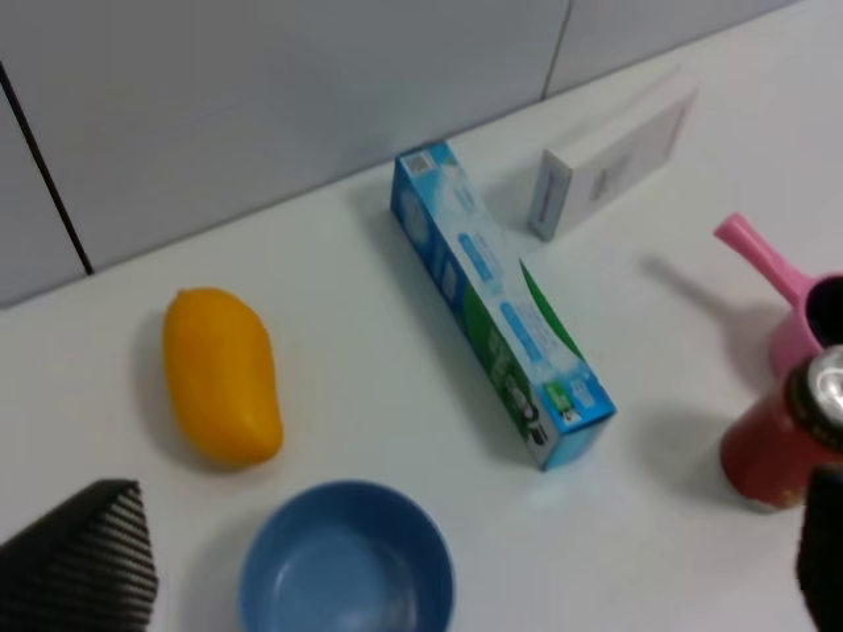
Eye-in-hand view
Tell me if the fruit would slide into a 42 millimetres opening without touching the sides. Answer yes or no.
No
which one is more distant the pink saucepan or the red can
Answer in a sentence.
The farther one is the pink saucepan.
Give me a length estimate for the fruit. Tell me briefly.
104 millimetres.
What is the depth value of the blue bowl? Answer in a sentence.
I'd estimate 454 millimetres.
